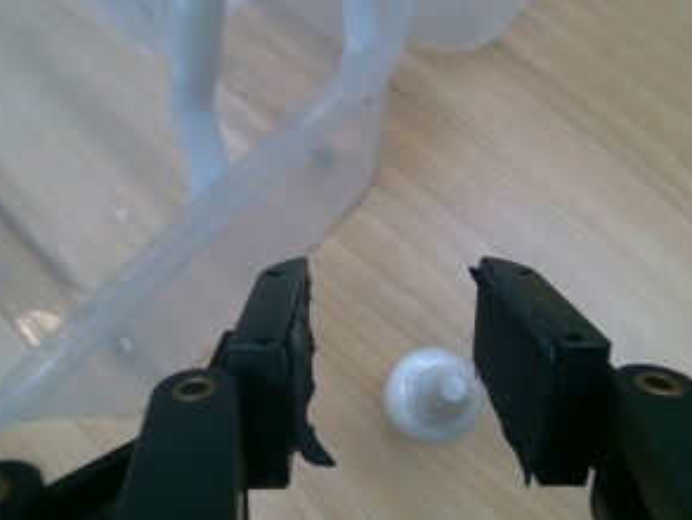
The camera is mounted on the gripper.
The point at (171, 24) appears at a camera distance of 26.7 cm.
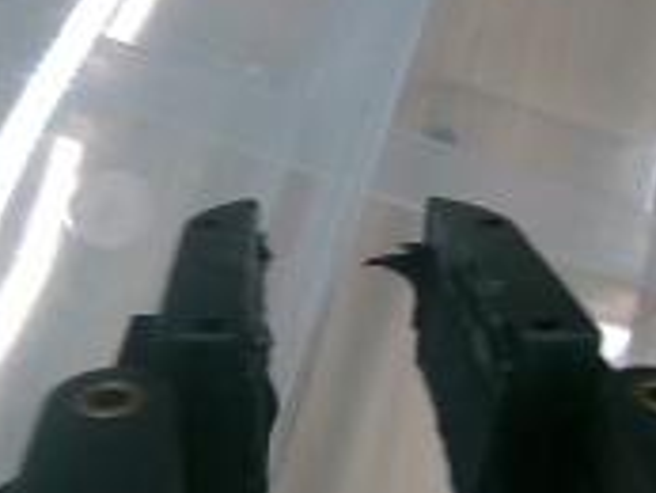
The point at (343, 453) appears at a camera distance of 28.0 cm.
